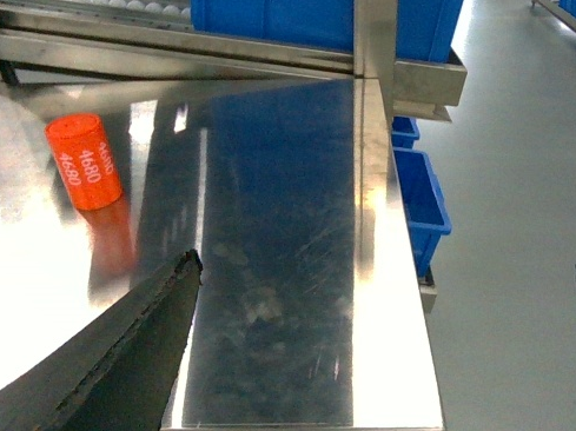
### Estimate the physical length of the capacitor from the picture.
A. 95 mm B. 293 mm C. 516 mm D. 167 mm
A. 95 mm

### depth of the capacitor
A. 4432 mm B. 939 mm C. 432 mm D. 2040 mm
C. 432 mm

